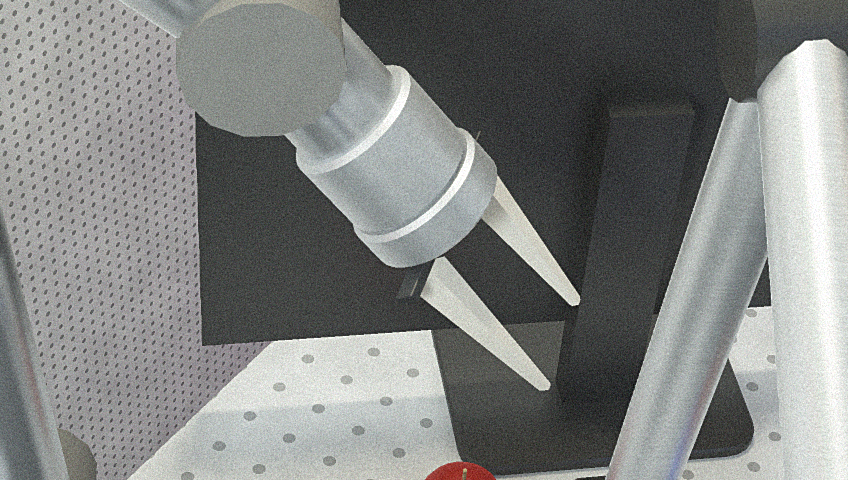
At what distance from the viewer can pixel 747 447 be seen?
1.316 m

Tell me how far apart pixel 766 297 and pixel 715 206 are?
47.0cm

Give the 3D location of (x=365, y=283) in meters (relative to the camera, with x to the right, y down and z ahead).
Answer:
(-0.040, 0.030, 1.246)

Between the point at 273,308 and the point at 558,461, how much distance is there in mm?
231

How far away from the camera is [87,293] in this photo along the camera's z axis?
160.4 cm

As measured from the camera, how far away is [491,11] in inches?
43.46

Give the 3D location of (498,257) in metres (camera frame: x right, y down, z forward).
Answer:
(0.051, 0.012, 1.249)

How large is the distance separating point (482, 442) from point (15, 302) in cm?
46.7

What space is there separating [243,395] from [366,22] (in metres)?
0.351

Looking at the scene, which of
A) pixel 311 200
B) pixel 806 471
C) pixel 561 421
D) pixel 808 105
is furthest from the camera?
pixel 561 421

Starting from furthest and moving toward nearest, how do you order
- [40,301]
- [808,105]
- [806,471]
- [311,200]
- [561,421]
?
1. [40,301]
2. [561,421]
3. [311,200]
4. [808,105]
5. [806,471]

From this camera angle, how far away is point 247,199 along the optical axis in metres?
1.177

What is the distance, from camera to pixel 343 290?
1.247m

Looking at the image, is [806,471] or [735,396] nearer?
[806,471]

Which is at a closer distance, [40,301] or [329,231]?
[329,231]

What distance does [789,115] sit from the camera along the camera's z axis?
0.750 m

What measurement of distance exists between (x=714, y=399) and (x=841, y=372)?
2.165 feet

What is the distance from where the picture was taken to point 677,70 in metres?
1.159

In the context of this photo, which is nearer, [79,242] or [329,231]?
[329,231]

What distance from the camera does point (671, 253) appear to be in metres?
1.273

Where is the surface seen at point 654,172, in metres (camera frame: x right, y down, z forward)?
(0.150, -0.044, 1.181)

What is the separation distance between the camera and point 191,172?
5.479 ft

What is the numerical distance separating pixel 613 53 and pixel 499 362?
304 mm
